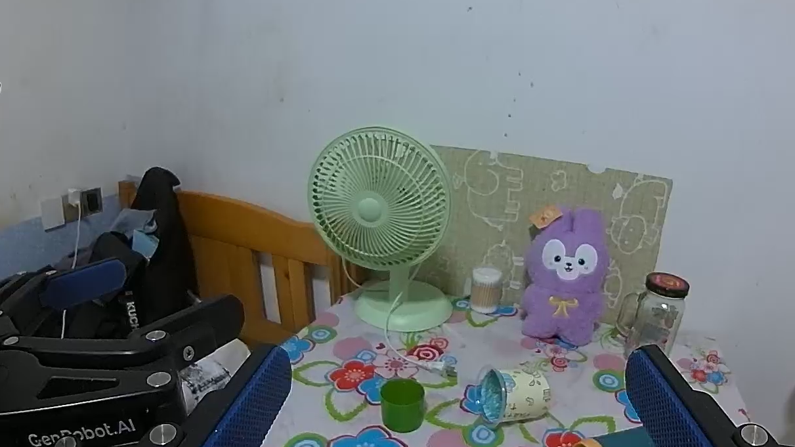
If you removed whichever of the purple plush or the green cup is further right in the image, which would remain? The green cup.
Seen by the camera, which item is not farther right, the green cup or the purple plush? The green cup.
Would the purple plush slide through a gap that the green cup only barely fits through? No.
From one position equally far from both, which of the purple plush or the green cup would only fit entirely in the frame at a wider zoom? The purple plush.
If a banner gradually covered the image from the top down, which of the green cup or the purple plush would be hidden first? The purple plush.
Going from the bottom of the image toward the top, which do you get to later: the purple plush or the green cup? The purple plush.
